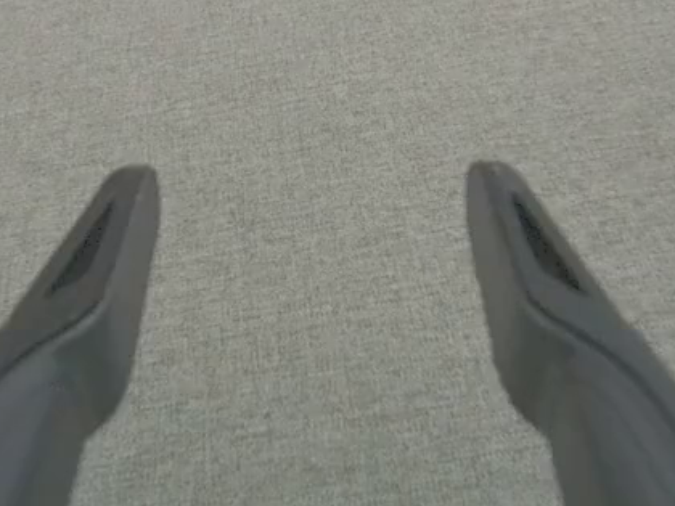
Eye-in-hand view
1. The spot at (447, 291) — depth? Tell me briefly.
The spot at (447, 291) is at a depth of 199mm.
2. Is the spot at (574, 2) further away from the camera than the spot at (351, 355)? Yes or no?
Yes.
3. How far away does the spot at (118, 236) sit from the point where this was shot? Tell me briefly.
The spot at (118, 236) has a depth from the camera of 89mm.
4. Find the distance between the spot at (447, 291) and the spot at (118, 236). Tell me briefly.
The Euclidean distance from the spot at (447, 291) to the spot at (118, 236) measures 123mm.
